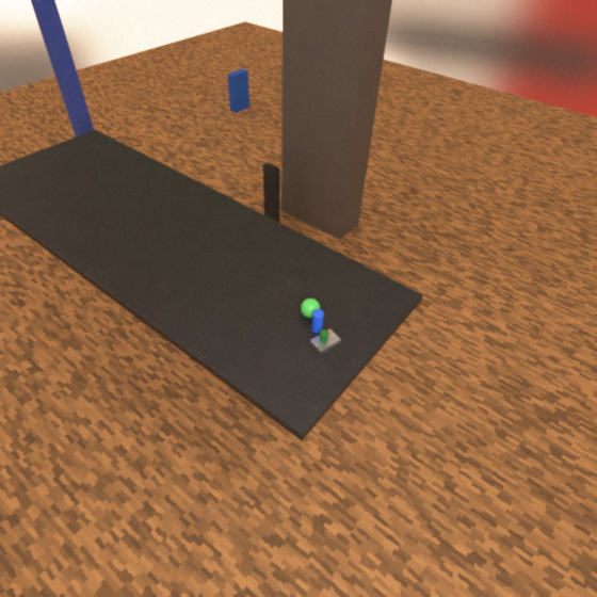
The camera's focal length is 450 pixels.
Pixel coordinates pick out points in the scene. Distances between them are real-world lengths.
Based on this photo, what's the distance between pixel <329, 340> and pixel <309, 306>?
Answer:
4.1 inches
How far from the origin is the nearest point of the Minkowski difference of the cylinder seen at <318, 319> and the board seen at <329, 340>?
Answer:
0.5 inches
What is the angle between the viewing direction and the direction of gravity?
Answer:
45 deg
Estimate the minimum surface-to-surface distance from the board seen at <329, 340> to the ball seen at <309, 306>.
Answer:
2.1 inches
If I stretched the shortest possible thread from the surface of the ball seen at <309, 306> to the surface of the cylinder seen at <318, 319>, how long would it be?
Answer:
0.6 inches
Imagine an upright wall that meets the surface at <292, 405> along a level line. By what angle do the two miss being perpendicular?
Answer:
0 deg
